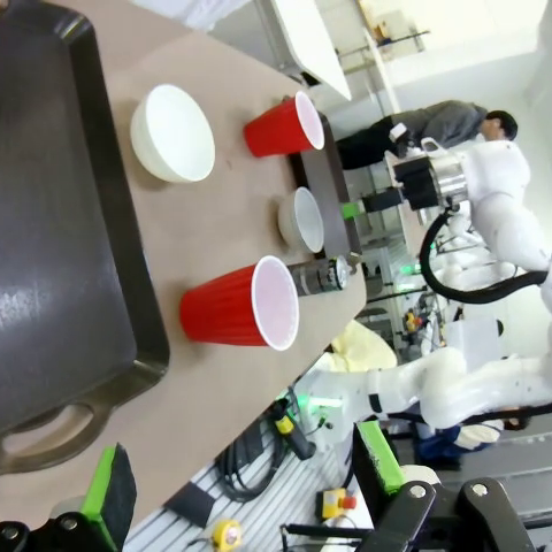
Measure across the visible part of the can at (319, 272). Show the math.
Actual span: about 4.7 cm
Edge pixels: (317, 260), (322, 292)
Span in the image = sqrt((322 - 317)^2 + (292 - 260)^2) = 32 px
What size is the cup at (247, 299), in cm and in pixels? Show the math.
Actual span: about 12.4 cm
Edge pixels: (187, 293), (298, 305)
Span in the image = sqrt((298 - 187)^2 + (305 - 293)^2) = 112 px
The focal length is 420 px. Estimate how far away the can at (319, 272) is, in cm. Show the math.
Depth = focal length * actual span / span in the image = 420 * 4.7 / 32 = 61.7 cm
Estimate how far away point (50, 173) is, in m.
0.33
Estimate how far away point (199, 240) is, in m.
0.51
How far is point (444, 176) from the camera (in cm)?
60.8
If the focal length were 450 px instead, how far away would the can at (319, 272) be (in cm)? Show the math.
Depth = focal length * actual span / span in the image = 450 * 4.7 / 32 = 66.1 cm
